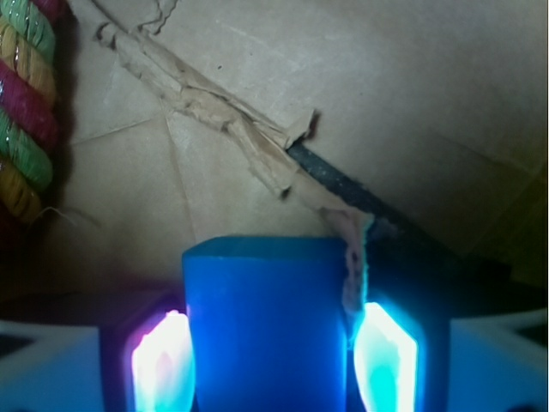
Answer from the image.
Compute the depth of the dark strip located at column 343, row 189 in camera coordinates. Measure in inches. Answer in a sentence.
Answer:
From where the picture was taken, the dark strip located at column 343, row 189 is about 2.6 in away.
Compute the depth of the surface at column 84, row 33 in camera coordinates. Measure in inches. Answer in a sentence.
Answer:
From where the picture was taken, the surface at column 84, row 33 is about 2.9 in away.
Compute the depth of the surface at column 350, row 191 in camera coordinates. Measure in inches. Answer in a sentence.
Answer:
From where the picture was taken, the surface at column 350, row 191 is about 2.6 in away.
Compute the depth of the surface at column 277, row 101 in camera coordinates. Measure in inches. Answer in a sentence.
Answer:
From where the picture was taken, the surface at column 277, row 101 is about 2.6 in away.
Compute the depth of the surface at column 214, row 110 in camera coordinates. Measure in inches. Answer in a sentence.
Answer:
From where the picture was taken, the surface at column 214, row 110 is about 2.7 in away.
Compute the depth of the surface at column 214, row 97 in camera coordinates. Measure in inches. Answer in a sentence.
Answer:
From where the picture was taken, the surface at column 214, row 97 is about 2.7 in away.
